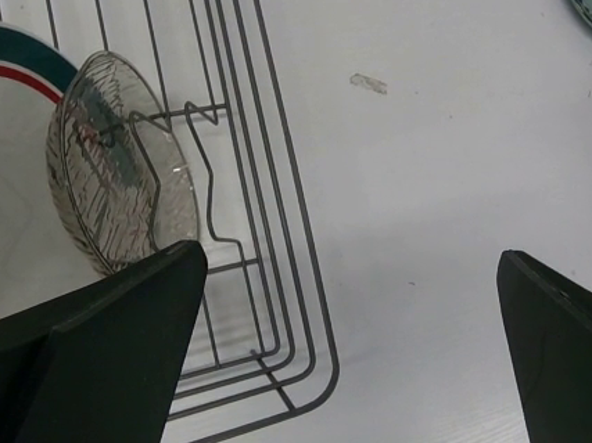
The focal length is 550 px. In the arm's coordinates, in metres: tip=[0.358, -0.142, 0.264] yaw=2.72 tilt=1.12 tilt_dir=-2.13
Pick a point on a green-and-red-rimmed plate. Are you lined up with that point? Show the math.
Green-and-red-rimmed plate: pixel (2, 256)
Spot straight below the gripper: (266, 291)
Offset right in the picture ≈ -0.132 m
Offset up in the picture ≈ 0.008 m
Picture right, in the arm's axes = (cos(yaw), sin(yaw)) = (cos(2.72), sin(2.72)) = (-0.912, 0.409)
Picture up, in the arm's axes = (-sin(yaw), cos(yaw)) = (-0.409, -0.912)
Move = offset right × picture right + offset up × picture up = -0.132 × (-0.912, 0.409) + 0.008 × (-0.409, -0.912) = (0.117, -0.061) m
Goal = tip + move = (0.358, -0.142) + (0.117, -0.061) = (0.475, -0.203) m
Distance to move = √(0.117² + (-0.061)²) = 0.132 m
Lined up (within 0.02 m)? 0.132 ≥ 0.02, so no
